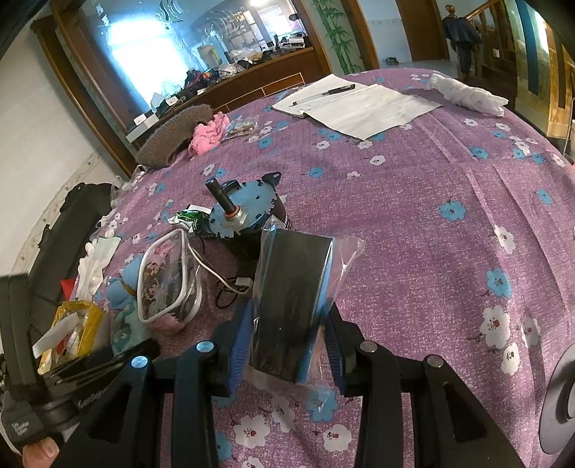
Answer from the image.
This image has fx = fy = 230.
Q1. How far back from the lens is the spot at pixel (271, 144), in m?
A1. That's 0.329 m.

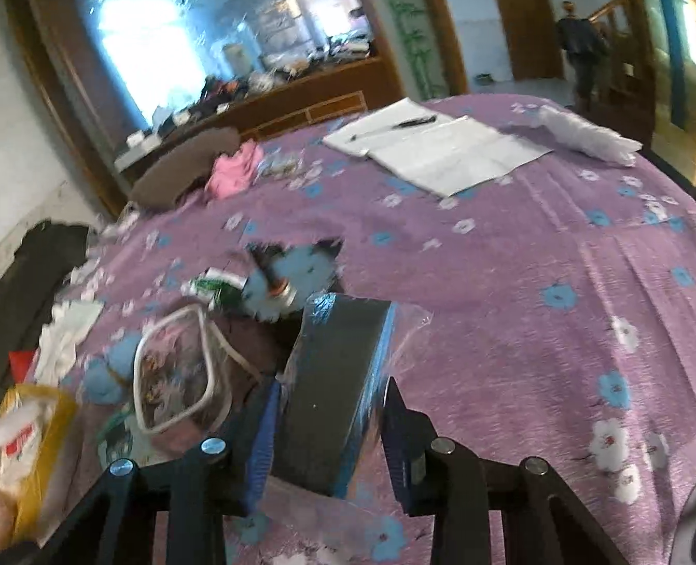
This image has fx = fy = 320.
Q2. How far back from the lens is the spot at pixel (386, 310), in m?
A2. That's 0.108 m.

